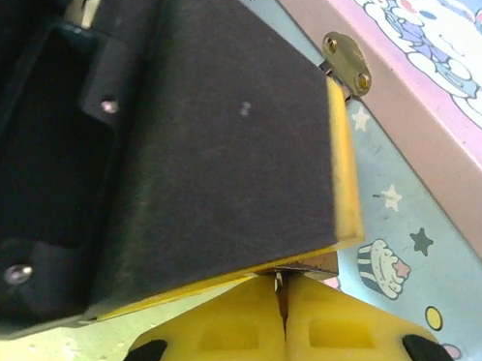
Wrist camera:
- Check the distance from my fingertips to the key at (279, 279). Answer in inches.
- 0.3 in.
